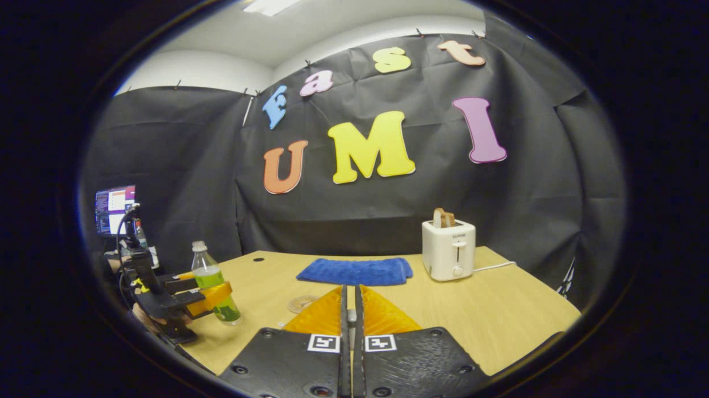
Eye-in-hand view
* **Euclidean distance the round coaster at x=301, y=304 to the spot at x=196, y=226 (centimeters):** 88
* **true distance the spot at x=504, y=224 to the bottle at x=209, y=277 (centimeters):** 83
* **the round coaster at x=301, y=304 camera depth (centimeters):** 36
